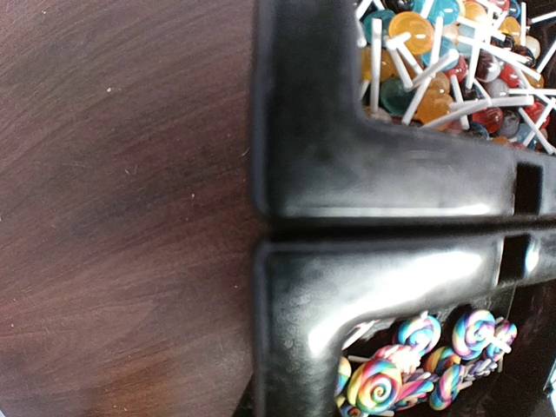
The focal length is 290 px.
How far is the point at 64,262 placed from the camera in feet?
0.515

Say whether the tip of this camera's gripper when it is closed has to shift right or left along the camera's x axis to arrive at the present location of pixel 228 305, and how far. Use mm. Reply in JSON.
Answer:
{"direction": "left", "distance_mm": 36}

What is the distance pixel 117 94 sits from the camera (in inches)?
5.98

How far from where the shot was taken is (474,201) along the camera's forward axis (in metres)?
0.041

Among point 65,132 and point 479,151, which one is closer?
point 479,151

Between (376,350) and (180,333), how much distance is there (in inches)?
4.79

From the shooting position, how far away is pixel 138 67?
15.2 cm

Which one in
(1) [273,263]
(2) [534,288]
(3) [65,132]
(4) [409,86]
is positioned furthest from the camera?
(3) [65,132]

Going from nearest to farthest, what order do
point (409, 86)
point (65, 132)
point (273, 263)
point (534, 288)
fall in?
point (273, 263)
point (409, 86)
point (534, 288)
point (65, 132)

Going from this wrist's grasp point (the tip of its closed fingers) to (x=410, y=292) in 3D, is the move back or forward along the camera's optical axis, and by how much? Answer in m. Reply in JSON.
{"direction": "back", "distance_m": 0.052}

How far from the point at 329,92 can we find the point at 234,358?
18.3cm

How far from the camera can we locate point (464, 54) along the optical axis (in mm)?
97

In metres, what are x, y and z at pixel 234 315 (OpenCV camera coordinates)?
(-0.032, 0.062, 0.174)

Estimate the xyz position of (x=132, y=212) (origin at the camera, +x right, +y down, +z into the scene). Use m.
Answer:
(-0.092, -0.003, 0.161)

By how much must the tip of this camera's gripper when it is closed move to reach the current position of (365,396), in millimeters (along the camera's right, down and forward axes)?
(32, 21, 9)

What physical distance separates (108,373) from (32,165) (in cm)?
15.8

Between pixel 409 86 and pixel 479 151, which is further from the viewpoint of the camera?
pixel 409 86

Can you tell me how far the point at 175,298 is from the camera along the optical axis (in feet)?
0.553

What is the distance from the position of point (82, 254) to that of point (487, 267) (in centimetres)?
20.4

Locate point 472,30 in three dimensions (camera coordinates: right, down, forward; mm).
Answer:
(85, -85, 95)

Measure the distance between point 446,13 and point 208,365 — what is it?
0.233 m

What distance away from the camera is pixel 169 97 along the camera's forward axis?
157 mm

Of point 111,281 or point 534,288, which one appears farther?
point 111,281

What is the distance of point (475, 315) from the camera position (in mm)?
119

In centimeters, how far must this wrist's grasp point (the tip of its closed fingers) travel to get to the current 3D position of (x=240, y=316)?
8.7

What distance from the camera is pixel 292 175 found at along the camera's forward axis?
0.120ft

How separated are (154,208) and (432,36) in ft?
0.544
